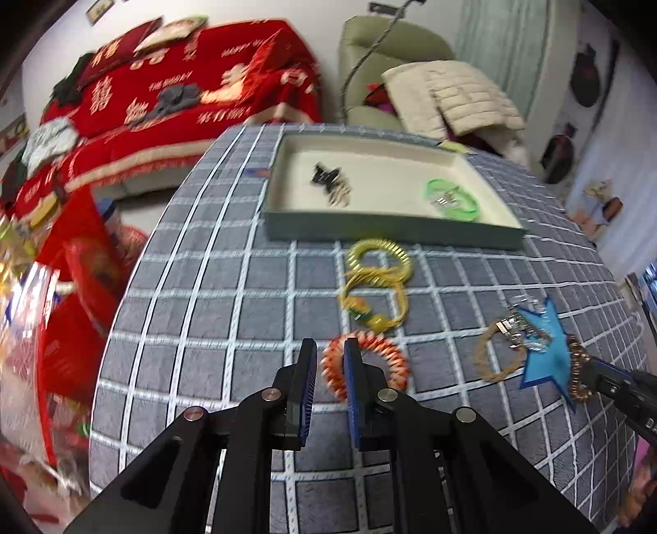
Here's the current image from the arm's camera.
Find the real distance, not the image one, between the spot at pixel (527,402) and the spot at pixel (293,486). Answer in a sentence. Answer: They're about 18.1 cm apart.
Need to know the nearer one: the spot at pixel (454,306) or the spot at pixel (293,486). Answer in a sentence. Answer: Pretty sure it's the spot at pixel (293,486).
How far off is the spot at pixel (234,195) from whoever took this picture? Answer in a sentence. Answer: It's about 26.6 cm away.
Who's farther from the camera here, the spot at pixel (458,221) or the spot at pixel (203,382)? Answer in a sentence. Answer: The spot at pixel (458,221) is further.
I'd like the distance from the camera to the spot at pixel (527,402). Answer in a sentence. Answer: The depth is 14.0 cm.
Where along the depth axis is the spot at pixel (329,395), counting from the camera? Answer in a sentence. Answer: The spot at pixel (329,395) sits about 14.5 cm away.
